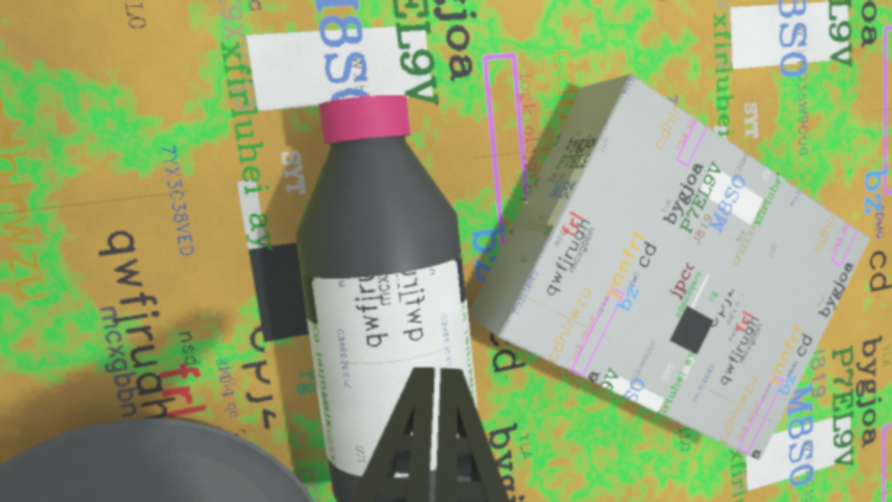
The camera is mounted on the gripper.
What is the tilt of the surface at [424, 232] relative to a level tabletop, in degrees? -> Roughly 21 deg.
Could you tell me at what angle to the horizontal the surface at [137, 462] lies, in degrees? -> Roughly 0 deg.
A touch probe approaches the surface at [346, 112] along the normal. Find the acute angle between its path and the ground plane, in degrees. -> Roughly 58 deg.
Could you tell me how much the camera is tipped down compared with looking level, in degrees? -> Roughly 72 deg.
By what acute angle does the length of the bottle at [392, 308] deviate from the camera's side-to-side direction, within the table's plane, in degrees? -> Roughly 84 deg.
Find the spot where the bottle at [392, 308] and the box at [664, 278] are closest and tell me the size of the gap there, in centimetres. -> Roughly 0.9 centimetres.
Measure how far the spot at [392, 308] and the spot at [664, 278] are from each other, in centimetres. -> Roughly 11.3 centimetres.
